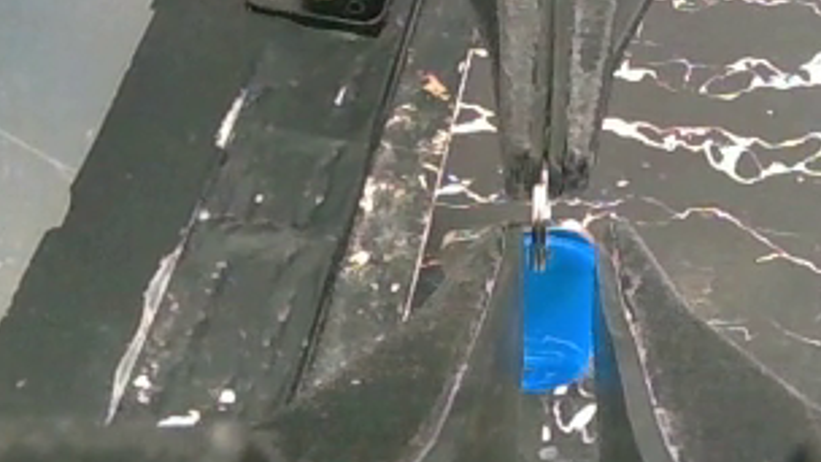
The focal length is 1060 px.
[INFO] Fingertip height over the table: 27cm
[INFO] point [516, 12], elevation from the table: 29cm
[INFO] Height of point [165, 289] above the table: 0cm
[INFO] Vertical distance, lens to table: 40cm
